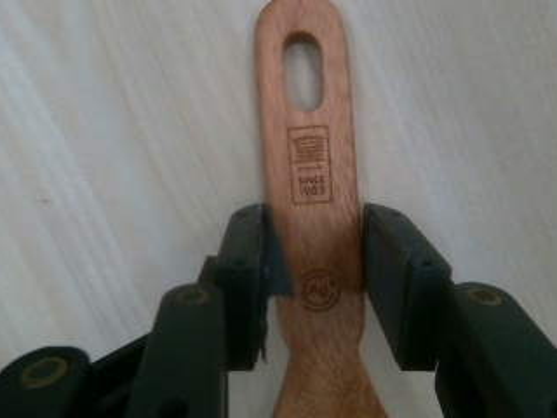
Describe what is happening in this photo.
A wooden utensil with a slot at the end of its handle lies between the two dark jaws of a gripper. Behind it is a pale surface with a wood-grain look.
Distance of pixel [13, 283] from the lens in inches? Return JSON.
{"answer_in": 4.6}
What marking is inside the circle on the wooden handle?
The circle has the letters "Ag" inside it.
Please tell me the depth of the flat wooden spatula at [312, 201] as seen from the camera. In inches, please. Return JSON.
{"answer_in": 4.1}
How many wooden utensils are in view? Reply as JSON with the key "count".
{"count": 1}
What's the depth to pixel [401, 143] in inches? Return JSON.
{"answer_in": 4.4}
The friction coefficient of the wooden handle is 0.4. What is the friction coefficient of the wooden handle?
It is 0.4.
